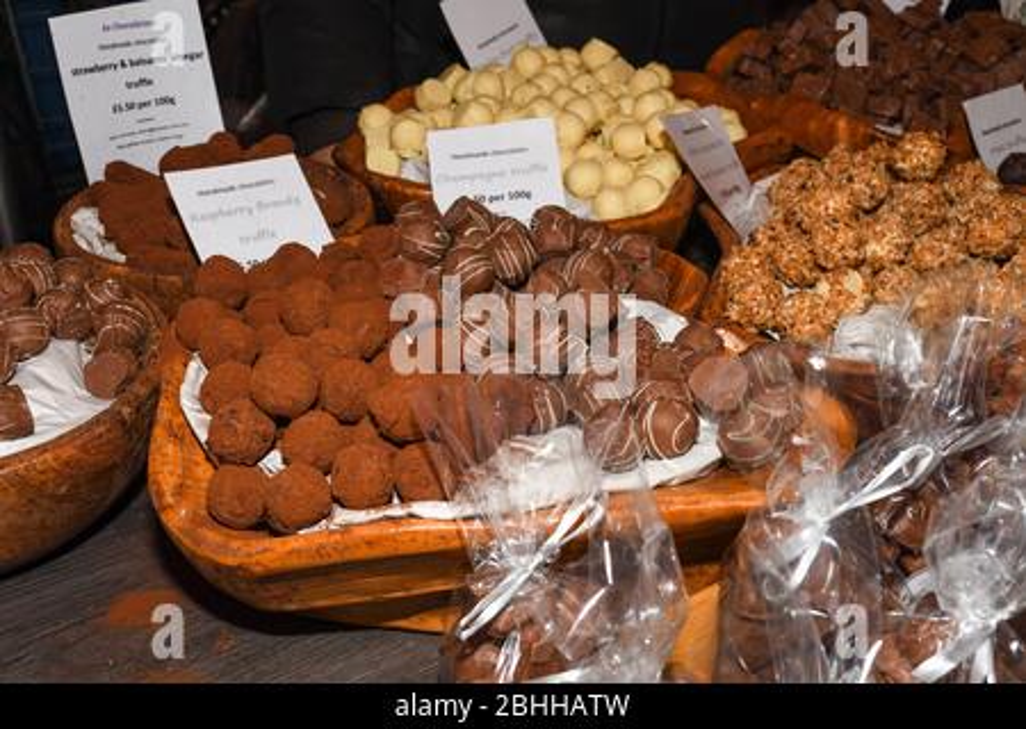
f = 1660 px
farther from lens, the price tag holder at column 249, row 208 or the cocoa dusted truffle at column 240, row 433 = the price tag holder
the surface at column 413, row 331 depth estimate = 85.0 centimeters
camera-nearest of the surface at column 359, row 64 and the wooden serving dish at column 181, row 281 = the wooden serving dish at column 181, row 281
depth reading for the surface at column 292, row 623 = 83.9 centimeters
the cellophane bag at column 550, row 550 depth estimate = 75.2 centimeters
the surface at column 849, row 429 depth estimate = 81.7 centimeters
